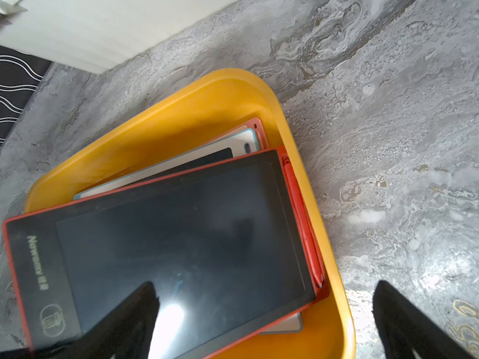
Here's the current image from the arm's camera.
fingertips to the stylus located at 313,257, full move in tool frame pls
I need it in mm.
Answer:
37 mm right, then 60 mm down, then 77 mm forward
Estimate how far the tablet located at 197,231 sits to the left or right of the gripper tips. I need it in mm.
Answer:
60 mm left
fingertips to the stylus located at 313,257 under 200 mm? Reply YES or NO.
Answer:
YES
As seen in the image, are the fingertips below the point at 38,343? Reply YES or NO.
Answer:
NO
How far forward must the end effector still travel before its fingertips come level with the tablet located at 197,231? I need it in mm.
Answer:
about 83 mm
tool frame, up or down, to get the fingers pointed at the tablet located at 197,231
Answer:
down
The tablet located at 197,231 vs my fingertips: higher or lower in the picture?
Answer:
higher
